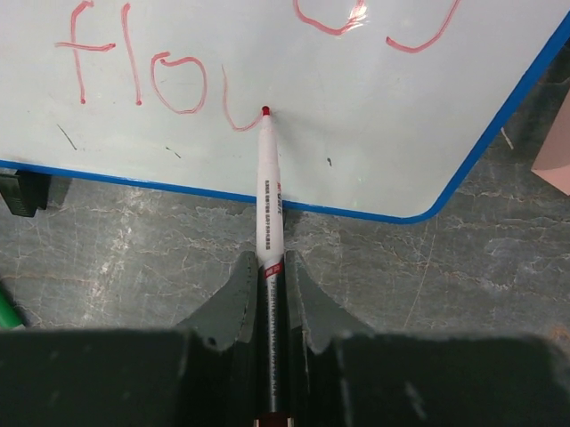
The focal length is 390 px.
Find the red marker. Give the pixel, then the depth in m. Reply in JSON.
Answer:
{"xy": [269, 191], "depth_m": 0.152}

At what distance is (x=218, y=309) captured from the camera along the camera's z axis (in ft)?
0.29

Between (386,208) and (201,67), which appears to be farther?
(386,208)

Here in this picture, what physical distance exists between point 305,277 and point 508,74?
0.12 m

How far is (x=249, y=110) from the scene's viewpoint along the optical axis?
7.20 inches

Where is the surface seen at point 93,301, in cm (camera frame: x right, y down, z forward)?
(-12.7, 5.8, 25.2)

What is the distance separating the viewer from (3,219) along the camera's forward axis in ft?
0.81

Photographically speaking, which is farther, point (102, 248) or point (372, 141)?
point (102, 248)

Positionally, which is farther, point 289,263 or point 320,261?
point 320,261

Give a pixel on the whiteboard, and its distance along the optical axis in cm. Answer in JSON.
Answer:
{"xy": [366, 116], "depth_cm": 18.0}

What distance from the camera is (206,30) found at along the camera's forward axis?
15.4cm

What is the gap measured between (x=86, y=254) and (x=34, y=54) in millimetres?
130

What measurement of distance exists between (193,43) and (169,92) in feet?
0.10

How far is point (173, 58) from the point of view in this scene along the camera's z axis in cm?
16.4

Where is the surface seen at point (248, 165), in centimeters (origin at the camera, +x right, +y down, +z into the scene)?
(-2.0, -2.7, 21.2)

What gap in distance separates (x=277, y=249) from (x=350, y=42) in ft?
0.29

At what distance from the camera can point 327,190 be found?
223 millimetres

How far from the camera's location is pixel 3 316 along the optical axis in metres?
0.24

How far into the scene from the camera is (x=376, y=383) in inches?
1.23
